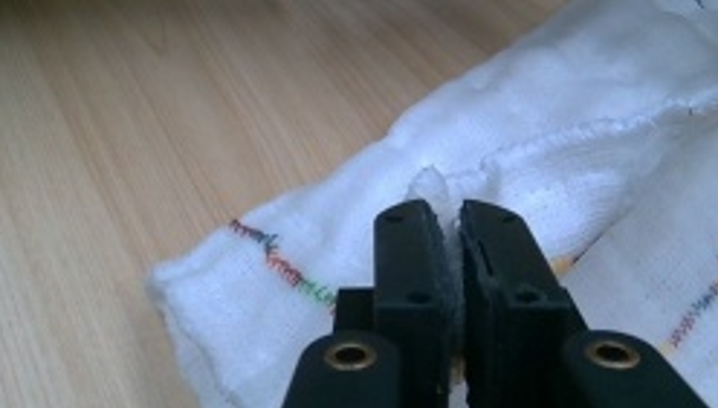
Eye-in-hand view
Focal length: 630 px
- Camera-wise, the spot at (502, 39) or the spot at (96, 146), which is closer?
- the spot at (96, 146)
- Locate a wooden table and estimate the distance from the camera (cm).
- (53, 134), 21.8 centimeters
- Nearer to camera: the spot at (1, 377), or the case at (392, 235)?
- not in the image
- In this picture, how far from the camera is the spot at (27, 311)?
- approx. 18.1 centimeters
